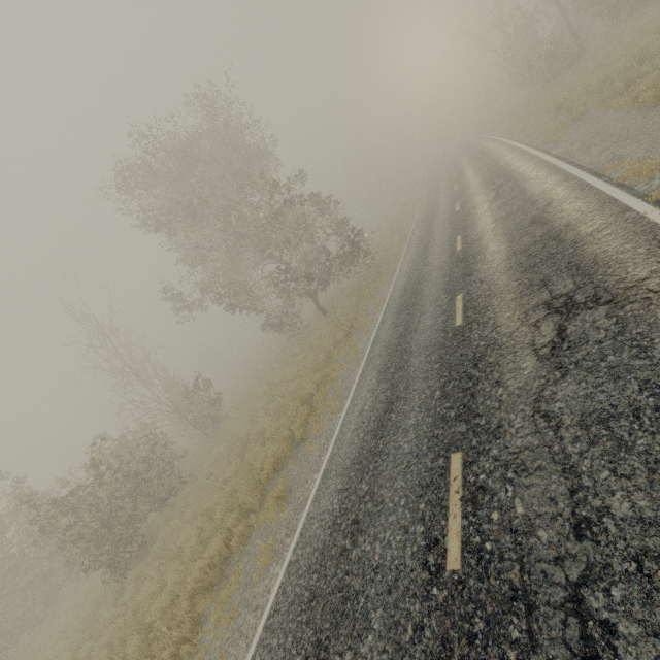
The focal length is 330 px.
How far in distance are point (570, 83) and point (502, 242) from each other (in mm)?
16635

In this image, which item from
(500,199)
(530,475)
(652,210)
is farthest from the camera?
(500,199)

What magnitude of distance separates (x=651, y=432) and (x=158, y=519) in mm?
18491

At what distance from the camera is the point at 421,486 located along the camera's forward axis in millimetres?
4734

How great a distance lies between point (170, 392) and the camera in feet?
73.3

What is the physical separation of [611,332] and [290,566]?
6181 millimetres

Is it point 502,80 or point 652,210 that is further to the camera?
point 502,80

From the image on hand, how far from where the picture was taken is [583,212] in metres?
7.17

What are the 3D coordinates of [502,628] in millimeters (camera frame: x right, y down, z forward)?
(1491, 2576, 2848)

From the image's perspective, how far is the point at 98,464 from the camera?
44.5ft

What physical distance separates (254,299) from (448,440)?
15237 millimetres

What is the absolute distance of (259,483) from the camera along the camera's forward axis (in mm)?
9578

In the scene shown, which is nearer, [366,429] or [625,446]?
[625,446]

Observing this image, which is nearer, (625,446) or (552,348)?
(625,446)

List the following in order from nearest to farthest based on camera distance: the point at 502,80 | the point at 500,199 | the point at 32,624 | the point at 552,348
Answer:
the point at 552,348 < the point at 500,199 < the point at 32,624 < the point at 502,80

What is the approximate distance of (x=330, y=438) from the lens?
865cm

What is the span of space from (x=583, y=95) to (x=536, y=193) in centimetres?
987

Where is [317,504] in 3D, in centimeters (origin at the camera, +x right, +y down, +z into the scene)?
(-26, 348, 656)

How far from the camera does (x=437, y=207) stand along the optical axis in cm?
2081

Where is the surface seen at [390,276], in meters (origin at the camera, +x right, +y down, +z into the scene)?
(3.16, -2.79, 17.31)

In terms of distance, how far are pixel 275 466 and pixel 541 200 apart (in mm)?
10847

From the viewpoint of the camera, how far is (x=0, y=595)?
16.3 metres

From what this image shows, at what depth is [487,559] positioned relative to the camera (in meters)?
3.35
